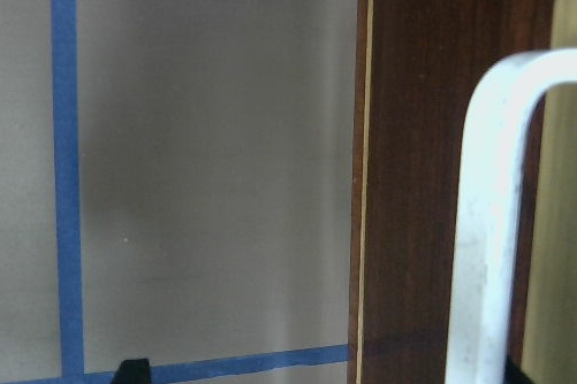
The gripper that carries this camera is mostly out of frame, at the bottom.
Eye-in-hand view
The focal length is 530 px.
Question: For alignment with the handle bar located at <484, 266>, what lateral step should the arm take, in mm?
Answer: 39 millimetres to the right.

